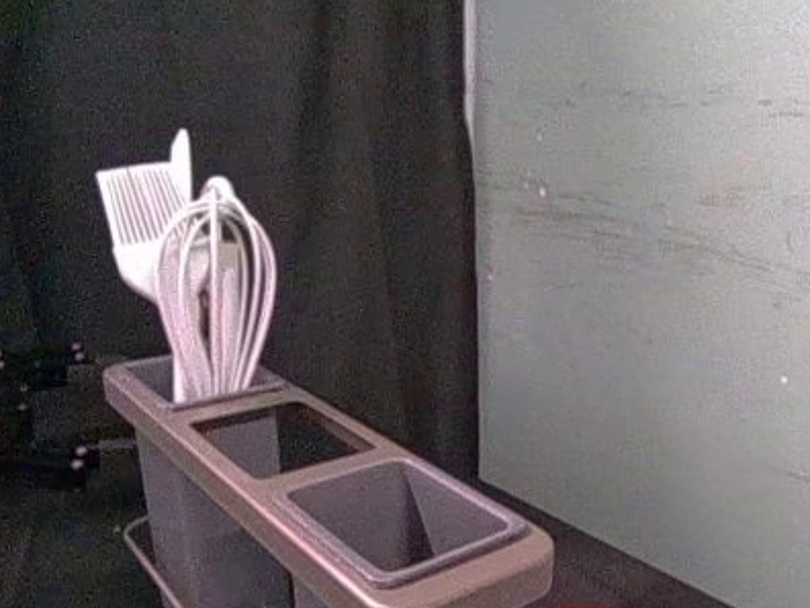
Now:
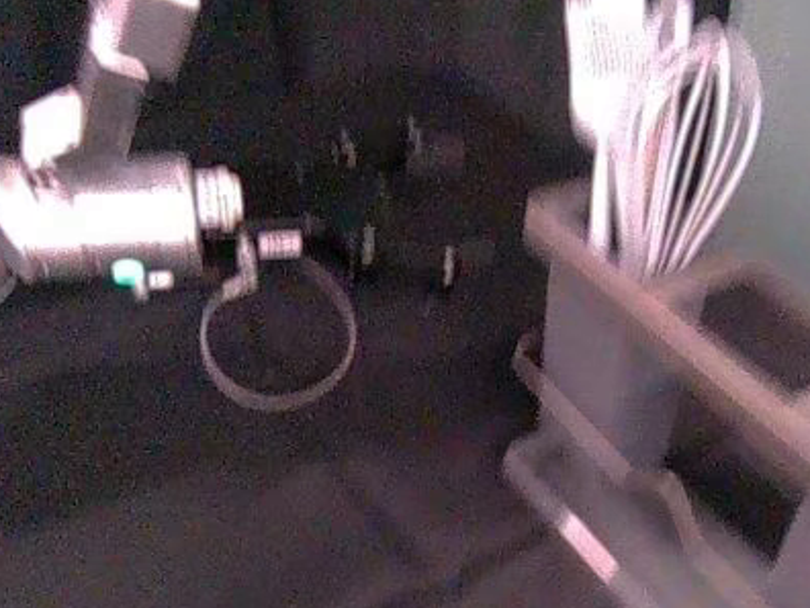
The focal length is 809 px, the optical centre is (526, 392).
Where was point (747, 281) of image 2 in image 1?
[278, 404]
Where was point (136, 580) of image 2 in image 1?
out of view
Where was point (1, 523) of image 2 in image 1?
out of view
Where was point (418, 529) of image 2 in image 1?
out of view
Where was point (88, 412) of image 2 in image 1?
out of view
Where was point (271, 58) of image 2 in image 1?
[29, 332]
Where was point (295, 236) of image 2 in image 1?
out of view
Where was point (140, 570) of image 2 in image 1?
out of view
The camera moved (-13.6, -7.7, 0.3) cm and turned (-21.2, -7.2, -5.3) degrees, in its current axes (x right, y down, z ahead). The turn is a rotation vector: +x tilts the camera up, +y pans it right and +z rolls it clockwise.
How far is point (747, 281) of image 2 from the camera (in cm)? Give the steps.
Same point in image 1: (278, 404)
Lens distortion: small
Without the rotation = (278, 404) rotated by (21.2, 7.2, 5.3) degrees = (388, 77)
Shift in x = 388 - 747 = -359 px
Pixels from centre = 388 - 526 = -138 px
Depth = (focal length * move right - pixels from centre * move ahead) / shift = (809 * (-13.6) - (-138) * 0.3) / (-359) = (-11002.4 - (-41.4)) / (-359) = -10961 / (-359) = 30.5 cm
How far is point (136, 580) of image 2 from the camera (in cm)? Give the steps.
Same point in image 1: out of view, so can't triangulate
Depth by eye: about 38.4 cm
